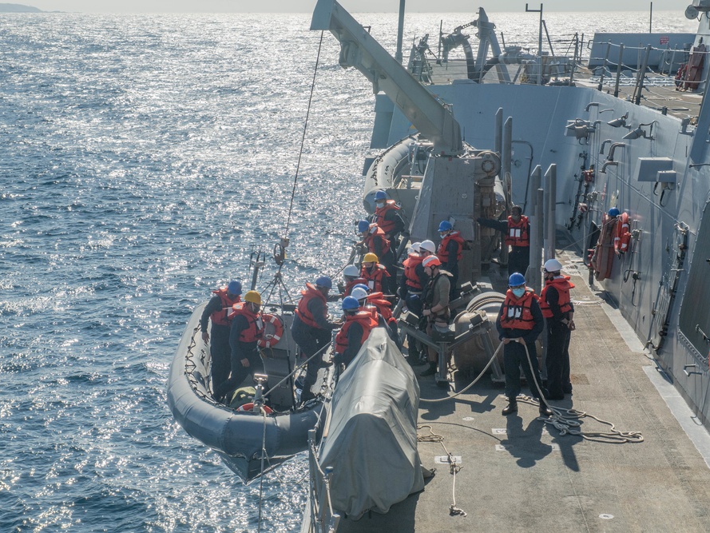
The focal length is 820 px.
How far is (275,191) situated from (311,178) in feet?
10.8

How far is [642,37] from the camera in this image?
25694mm

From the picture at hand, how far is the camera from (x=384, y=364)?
766cm

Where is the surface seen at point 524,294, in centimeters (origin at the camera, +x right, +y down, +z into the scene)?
(186, 31, 899)

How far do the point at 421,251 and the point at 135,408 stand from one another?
935 centimetres

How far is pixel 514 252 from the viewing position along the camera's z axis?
13.5 m

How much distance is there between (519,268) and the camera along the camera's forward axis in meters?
13.6

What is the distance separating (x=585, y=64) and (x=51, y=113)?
45.9 metres

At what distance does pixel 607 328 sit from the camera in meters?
12.5

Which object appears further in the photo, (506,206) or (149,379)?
(149,379)

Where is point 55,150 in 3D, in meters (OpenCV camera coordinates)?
(-17.62, -6.81, 47.96)

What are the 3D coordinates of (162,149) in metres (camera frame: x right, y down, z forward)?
(-11.83, -7.22, 50.17)

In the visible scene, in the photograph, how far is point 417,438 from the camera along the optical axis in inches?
316

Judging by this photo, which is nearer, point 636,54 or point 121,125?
point 636,54

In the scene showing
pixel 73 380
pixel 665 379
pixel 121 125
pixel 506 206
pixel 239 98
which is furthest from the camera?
pixel 239 98

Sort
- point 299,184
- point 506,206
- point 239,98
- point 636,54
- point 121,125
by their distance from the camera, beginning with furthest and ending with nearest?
point 239,98, point 121,125, point 299,184, point 636,54, point 506,206

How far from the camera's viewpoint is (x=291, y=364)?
13.8 meters

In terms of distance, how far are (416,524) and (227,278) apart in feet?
63.9

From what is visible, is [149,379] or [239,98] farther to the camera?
[239,98]

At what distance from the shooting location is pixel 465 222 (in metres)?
13.1

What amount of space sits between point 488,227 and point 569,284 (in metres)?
3.95

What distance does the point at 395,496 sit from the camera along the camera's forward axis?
683 cm

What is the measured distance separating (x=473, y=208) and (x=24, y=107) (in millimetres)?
61653
